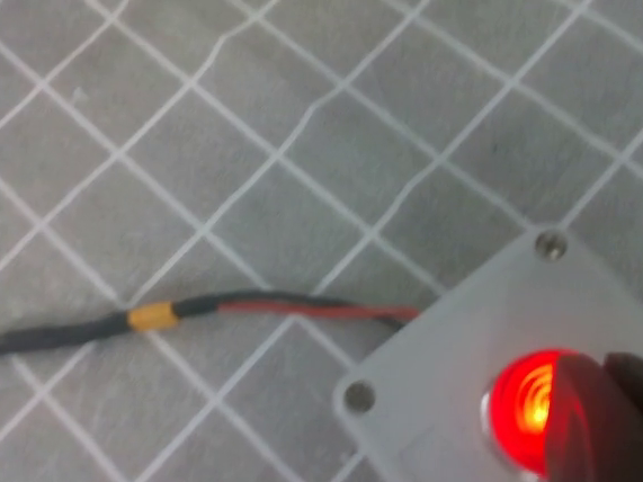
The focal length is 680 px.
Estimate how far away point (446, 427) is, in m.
0.157
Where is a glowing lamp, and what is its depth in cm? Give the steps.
Location: (521, 408)
Edge pixels: (508, 458), (536, 351)
Size in pixels = sqrt((536 - 508)^2 + (458 - 351)^2) = 111 px
True size: about 2.3 cm
Distance from the camera = focal length * true size / size in pixels = 680 * 2.3 / 111 = 14.1 cm
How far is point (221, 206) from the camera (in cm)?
26.1
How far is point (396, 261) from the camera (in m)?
0.244
